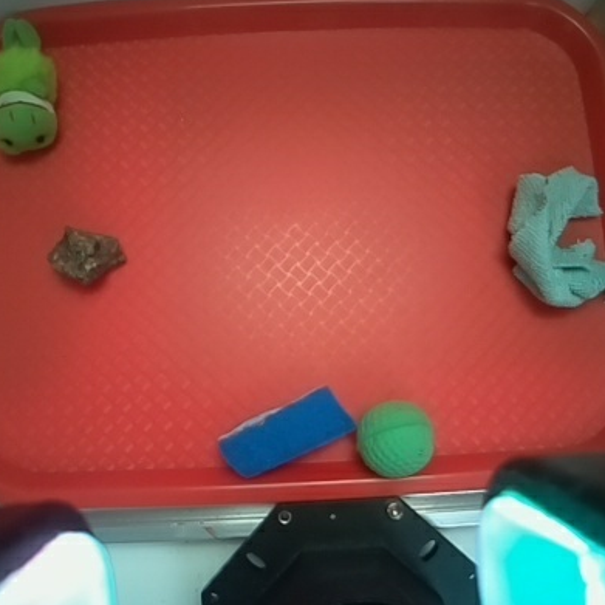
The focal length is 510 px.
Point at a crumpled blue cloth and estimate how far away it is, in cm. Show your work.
Position in the image: (542, 256)
Endpoints: (548, 176), (581, 305)
Span in pixels = sqrt((581 - 548)^2 + (305 - 176)^2) = 133 px
True span: about 7.7 cm
Depth = focal length * true span / span in pixels = 510 * 7.7 / 133 = 29.5 cm
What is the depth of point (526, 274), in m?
0.288
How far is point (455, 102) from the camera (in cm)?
31.0
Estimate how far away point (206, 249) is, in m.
0.297
